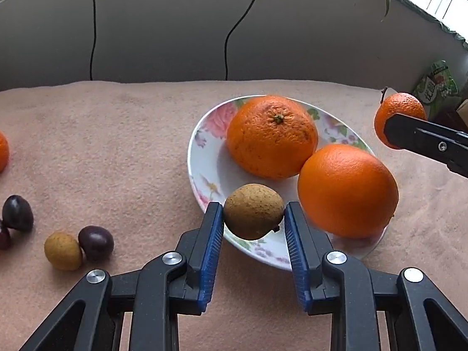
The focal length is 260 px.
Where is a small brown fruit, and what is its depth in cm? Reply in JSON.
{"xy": [253, 209], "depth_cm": 11.2}
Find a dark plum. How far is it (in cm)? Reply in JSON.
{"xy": [95, 240], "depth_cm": 13.0}
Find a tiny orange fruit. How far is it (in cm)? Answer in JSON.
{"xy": [404, 104], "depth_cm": 14.0}
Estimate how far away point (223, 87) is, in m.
0.307
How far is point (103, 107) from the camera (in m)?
0.230
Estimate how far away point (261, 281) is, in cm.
15.8
